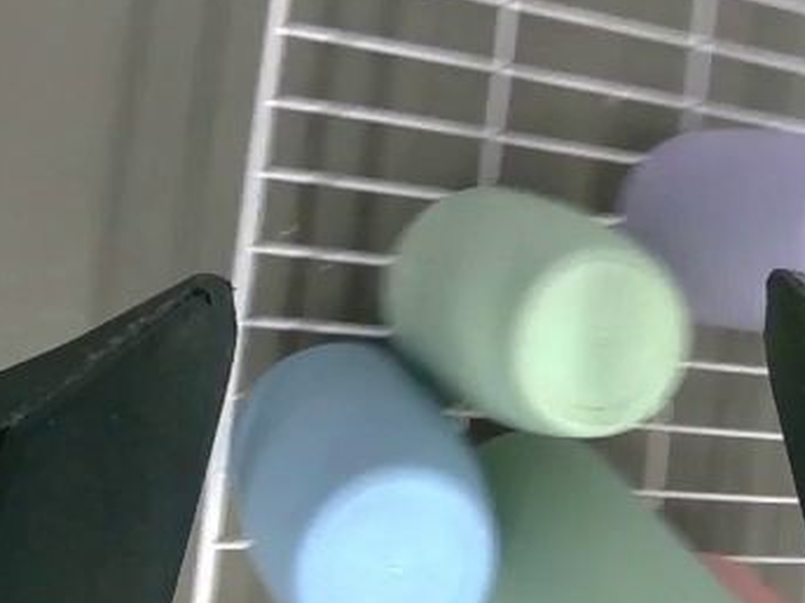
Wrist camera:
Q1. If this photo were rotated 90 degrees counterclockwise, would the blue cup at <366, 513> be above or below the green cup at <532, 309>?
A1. below

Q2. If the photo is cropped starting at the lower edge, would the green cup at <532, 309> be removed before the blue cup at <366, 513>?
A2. no

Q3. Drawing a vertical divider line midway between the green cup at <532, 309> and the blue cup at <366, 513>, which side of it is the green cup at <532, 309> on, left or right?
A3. right

